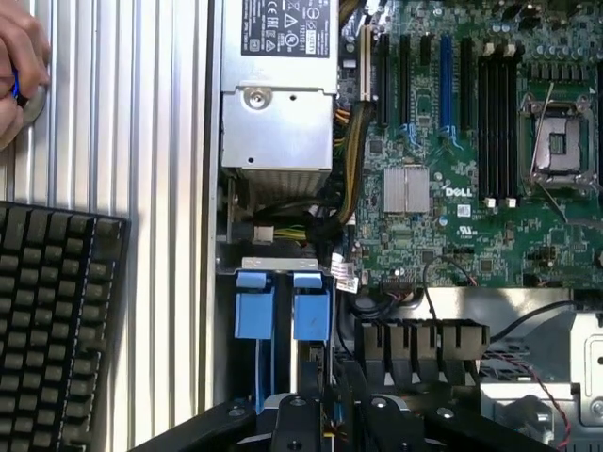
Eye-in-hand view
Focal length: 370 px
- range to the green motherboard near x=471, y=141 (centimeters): 35.8
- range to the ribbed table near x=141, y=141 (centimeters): 37.1
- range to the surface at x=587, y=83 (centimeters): 36.4
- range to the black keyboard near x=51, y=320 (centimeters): 32.7
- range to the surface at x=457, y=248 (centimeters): 35.3
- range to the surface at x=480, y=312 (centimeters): 36.6
